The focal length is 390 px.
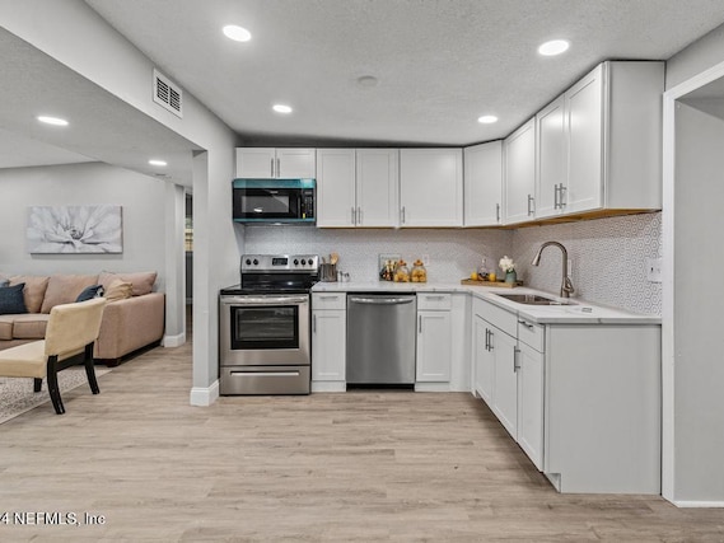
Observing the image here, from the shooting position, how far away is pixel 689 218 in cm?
197

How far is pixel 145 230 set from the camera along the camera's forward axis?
540cm

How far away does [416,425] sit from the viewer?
284 cm

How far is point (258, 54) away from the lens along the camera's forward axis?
2220 mm

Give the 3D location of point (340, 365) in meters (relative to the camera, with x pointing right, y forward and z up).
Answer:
(-0.19, 3.53, -0.86)

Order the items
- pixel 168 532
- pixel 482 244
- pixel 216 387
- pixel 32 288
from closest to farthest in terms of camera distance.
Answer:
pixel 168 532 → pixel 216 387 → pixel 482 244 → pixel 32 288

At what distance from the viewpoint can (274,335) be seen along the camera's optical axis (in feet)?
11.3

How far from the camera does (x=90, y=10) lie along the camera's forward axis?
1.85 metres

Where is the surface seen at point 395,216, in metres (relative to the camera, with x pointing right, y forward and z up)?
(0.33, 3.82, 0.54)

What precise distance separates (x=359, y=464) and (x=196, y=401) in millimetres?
1627

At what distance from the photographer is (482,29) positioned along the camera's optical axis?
6.36 feet

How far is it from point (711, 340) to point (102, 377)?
492cm

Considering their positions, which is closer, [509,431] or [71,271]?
[509,431]

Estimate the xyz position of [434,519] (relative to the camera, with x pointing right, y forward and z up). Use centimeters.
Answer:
(35, 184, -118)

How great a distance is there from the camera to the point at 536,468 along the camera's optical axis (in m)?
2.29

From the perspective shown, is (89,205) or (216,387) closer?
(216,387)

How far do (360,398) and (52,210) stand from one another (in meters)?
5.14

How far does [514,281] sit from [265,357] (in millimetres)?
2442

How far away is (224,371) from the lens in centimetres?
341

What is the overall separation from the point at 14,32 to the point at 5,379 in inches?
145

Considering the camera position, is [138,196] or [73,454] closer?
[73,454]

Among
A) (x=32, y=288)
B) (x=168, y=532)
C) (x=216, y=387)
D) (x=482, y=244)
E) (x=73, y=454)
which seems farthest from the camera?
(x=32, y=288)

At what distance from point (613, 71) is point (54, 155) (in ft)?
20.0
